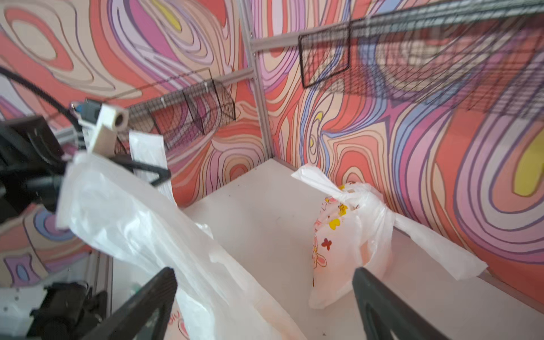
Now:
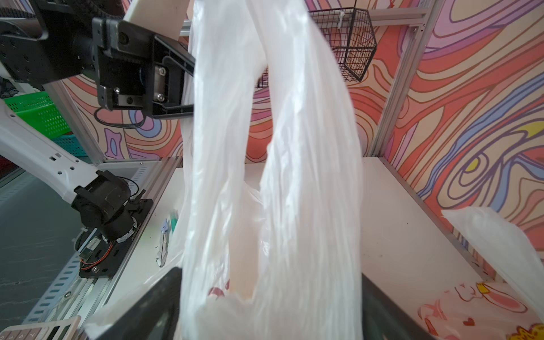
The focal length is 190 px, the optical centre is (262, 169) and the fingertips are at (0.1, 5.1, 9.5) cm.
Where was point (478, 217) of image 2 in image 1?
[303, 170]
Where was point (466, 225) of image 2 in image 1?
[301, 176]
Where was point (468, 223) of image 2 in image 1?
[301, 175]
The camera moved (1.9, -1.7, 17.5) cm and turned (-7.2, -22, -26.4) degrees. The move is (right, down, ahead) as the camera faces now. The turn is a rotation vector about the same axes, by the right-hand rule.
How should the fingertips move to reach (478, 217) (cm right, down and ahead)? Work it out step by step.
Match in image 1: (303, 170)
Lens distortion: small
Corrected for the turn = (303, 170) rotated by (7.2, 22, 26.4) degrees = (388, 185)
Shift in x = 388 − 478 = -90 px
Pixels from centre = 388 − 262 = 126 px
Depth = (focal length × move right − pixels from centre × move ahead) / shift = (190 × 1.9 − 126 × 17.5) / (-90) = (361 − 2205) / (-90) = -1844 / (-90) = 20.5 cm
Right of the camera ≈ 23.3 cm
Down from the camera ≈ 4.8 cm
From the fingertips = (right, down, depth) − fingertips = (23.3, 4.8, 20.5) − (0.1, 5.1, 9.5) = (23.2, -0.3, 11.0) cm
Would closing now pinch that exact spot? no
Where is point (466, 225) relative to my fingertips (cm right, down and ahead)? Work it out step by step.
Match in image 1: (301, 176)
Lens distortion: small
Corrected for the turn = (301, 176) rotated by (7.2, 22, 26.4) degrees = (382, 190)
Shift in x = 382 − 466 = -84 px
Pixels from centre = 382 − 262 = 120 px
Depth = (focal length × move right − pixels from centre × move ahead) / shift = (190 × 1.9 − 120 × 17.5) / (-84) = (361 − 2100) / (-84) = -1739 / (-84) = 20.7 cm
Right of the camera ≈ 22.2 cm
Down from the camera ≈ 5.6 cm
From the fingertips = (right, down, depth) − fingertips = (22.2, 5.6, 20.7) − (0.1, 5.1, 9.5) = (22.1, 0.5, 11.2) cm
Would closing now pinch that exact spot? no
